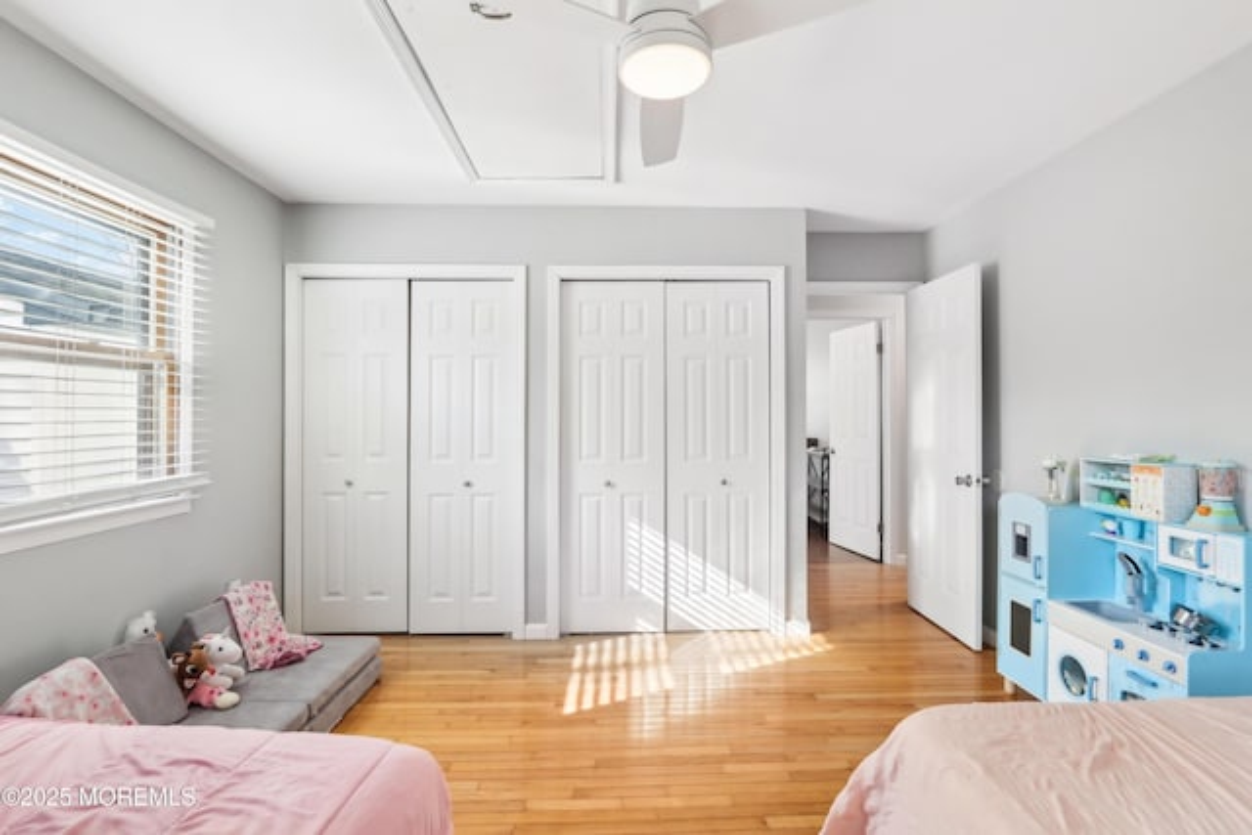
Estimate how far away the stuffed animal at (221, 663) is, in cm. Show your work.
Endpoints: (213, 633), (232, 688)
Real span: about 23.1 cm
Span in pixels = sqrt((232 - 213)^2 + (688 - 633)^2) = 58 px
Focal length: about 620 px
Depth = focal length * real span / span in pixels = 620 * 23.1 / 58 = 246.9 cm
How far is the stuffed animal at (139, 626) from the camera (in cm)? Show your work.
Endpoints: (122, 638), (160, 633)
Real span: about 14.5 cm
Span in pixels = sqrt((160 - 122)^2 + (638 - 633)^2) = 38 px
Depth = focal length * real span / span in pixels = 620 * 14.5 / 38 = 236.6 cm
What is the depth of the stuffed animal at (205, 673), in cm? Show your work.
Endpoints: (195, 644), (221, 710)
Real span: about 26.8 cm
Span in pixels = sqrt((221 - 195)^2 + (710 - 644)^2) = 71 px
Depth = focal length * real span / span in pixels = 620 * 26.8 / 71 = 234.0 cm
